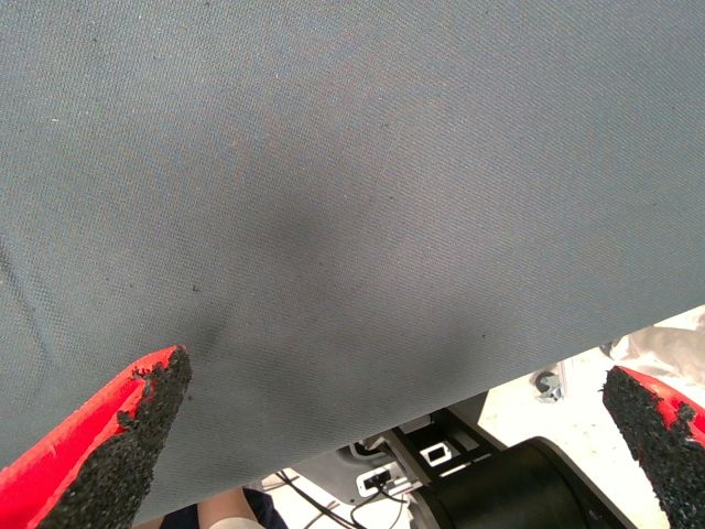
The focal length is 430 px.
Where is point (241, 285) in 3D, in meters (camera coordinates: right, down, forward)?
(-0.038, 0.006, 0.140)

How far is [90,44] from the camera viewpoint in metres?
0.110

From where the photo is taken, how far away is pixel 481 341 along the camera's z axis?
176 millimetres

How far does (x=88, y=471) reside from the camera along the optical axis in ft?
0.207

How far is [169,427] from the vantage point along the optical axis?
9.0cm

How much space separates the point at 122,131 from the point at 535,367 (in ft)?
0.589

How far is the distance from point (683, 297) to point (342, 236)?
17.3 centimetres

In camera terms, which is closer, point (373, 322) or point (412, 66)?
point (412, 66)

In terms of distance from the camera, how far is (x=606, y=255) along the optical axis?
183 millimetres

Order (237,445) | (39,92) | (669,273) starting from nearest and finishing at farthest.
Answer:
(39,92)
(237,445)
(669,273)

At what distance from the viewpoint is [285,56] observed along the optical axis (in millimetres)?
125

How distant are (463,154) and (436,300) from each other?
54 mm

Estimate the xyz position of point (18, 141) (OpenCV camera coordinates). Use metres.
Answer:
(-0.090, -0.033, 0.111)

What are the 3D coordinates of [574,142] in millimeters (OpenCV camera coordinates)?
(82, -48, 163)

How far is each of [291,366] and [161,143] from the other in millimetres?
84

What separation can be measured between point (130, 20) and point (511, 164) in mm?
128

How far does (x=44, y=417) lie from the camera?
0.132 metres

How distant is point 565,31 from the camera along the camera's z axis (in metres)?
0.149

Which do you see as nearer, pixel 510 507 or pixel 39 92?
pixel 39 92

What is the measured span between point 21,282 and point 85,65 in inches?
2.48

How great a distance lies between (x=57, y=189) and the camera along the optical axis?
117 millimetres

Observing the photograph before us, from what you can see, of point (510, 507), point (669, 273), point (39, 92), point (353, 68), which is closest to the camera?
point (39, 92)

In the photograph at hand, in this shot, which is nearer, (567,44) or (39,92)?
(39,92)
